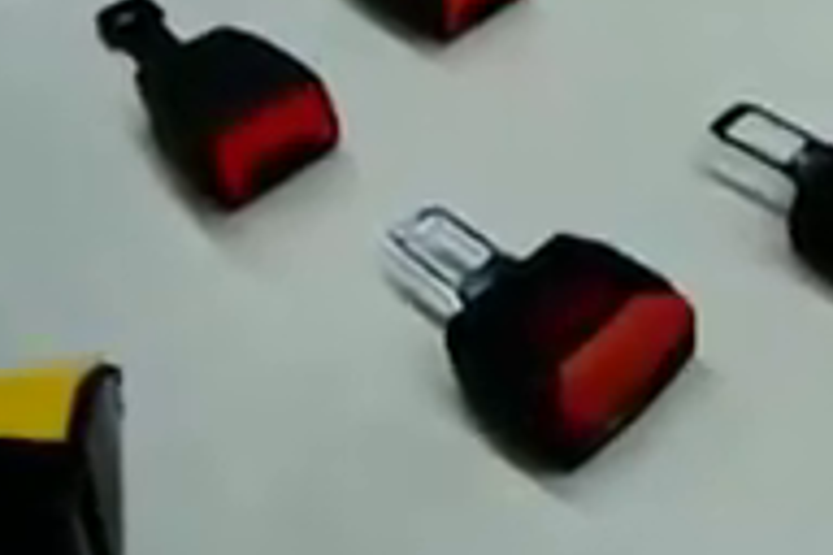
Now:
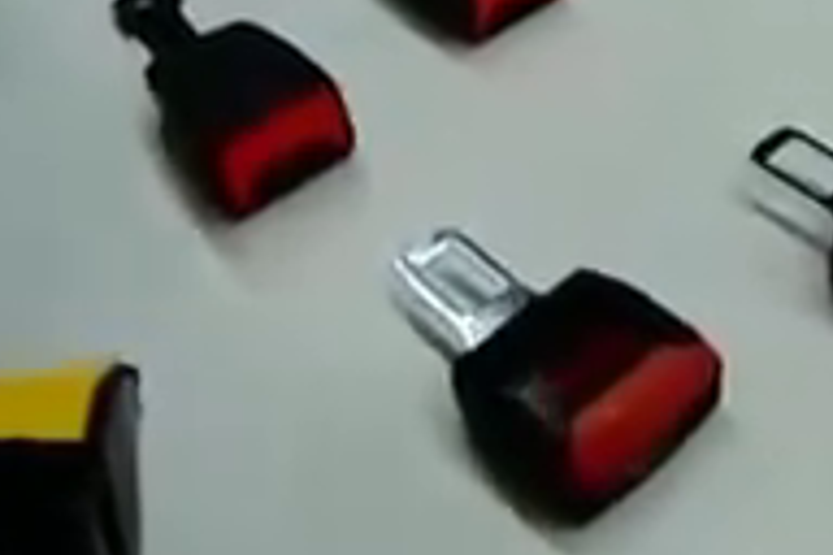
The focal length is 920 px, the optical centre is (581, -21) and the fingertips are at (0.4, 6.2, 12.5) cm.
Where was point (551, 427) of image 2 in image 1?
[539, 380]
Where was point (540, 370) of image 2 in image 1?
[526, 330]
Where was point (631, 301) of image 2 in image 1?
[608, 259]
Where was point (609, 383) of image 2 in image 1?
[592, 337]
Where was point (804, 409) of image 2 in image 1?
[771, 356]
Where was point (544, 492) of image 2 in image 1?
[534, 440]
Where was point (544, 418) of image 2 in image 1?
[532, 372]
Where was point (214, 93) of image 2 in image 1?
[203, 94]
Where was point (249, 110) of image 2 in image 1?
[239, 108]
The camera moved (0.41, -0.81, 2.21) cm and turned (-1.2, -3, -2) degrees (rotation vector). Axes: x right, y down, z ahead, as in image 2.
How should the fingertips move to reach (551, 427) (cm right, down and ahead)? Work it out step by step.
Same point in image 1: (539, 380)
Lens distortion: too large to triangulate
Estimated depth ≈ 17.4 cm
Right of the camera ≈ -0.6 cm
Down from the camera ≈ 9.3 cm
Offset = (right, down, depth) − fingertips = (-0.6, 9.3, 17.4) − (0.4, 6.2, 12.5) = (-1.0, 3.1, 4.9) cm
Between the fingers? no
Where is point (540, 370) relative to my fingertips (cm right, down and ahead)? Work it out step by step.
Same point in image 1: (526, 330)
Lens distortion: too large to triangulate
Estimated depth ≈ 18.6 cm
Right of the camera ≈ -0.9 cm
Down from the camera ≈ 8.5 cm
Offset = (right, down, depth) − fingertips = (-0.9, 8.5, 18.6) − (0.4, 6.2, 12.5) = (-1.3, 2.3, 6.1) cm
Between the fingers? no
